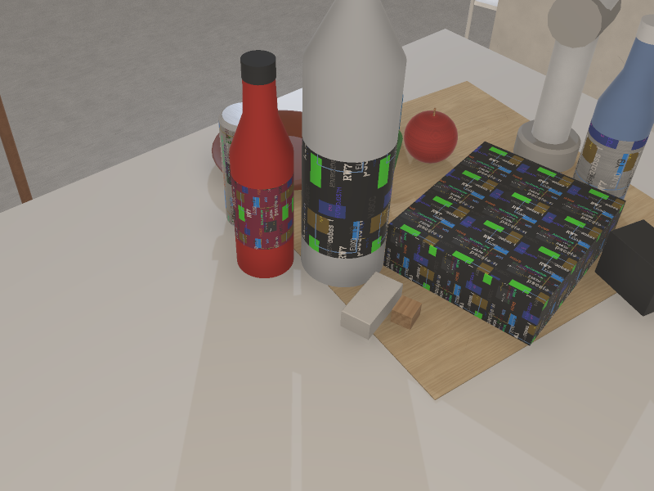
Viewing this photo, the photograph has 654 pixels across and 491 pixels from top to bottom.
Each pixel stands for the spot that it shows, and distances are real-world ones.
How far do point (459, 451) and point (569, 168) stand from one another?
44.6 cm

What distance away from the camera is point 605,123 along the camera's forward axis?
2.414ft

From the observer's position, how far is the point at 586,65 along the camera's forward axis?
2.639 feet

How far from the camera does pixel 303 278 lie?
737mm

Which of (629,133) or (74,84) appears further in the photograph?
(74,84)

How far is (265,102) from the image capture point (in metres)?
0.616

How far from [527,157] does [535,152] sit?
14 millimetres

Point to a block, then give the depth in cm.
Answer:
(405,312), 68.2 cm

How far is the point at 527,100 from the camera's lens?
1018mm

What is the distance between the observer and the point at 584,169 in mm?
781

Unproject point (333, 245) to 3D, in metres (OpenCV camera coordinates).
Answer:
(0.007, 0.000, 0.690)

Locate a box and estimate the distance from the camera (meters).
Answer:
[371, 305], 0.679 meters

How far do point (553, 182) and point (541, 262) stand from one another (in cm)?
13.2

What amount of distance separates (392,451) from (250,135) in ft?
0.973

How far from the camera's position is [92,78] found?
8.268ft

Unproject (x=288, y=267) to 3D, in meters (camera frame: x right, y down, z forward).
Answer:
(-0.040, 0.023, 0.744)

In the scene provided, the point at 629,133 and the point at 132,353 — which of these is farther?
the point at 629,133

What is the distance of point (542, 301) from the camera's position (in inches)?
25.22

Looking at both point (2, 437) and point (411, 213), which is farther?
point (411, 213)
